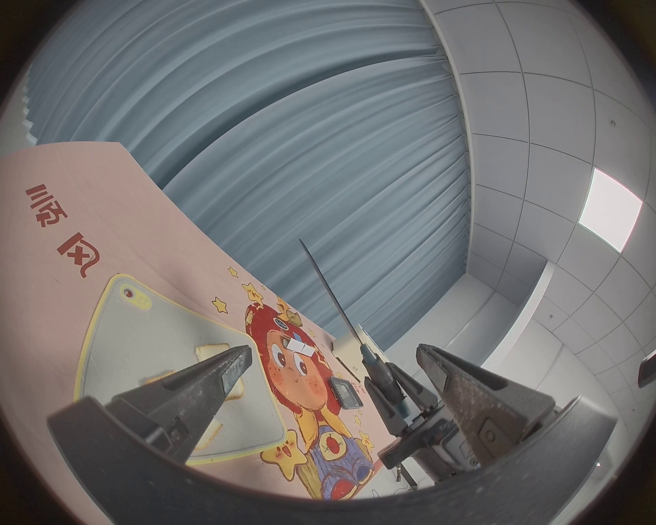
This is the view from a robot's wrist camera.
Query: distance camera the spot at pixel (324, 222)
Result: around 112.6 cm
Query: distance camera the spot at pixel (295, 228)
Result: around 106.2 cm
Query: distance camera the spot at pixel (459, 322)
Result: around 233.5 cm
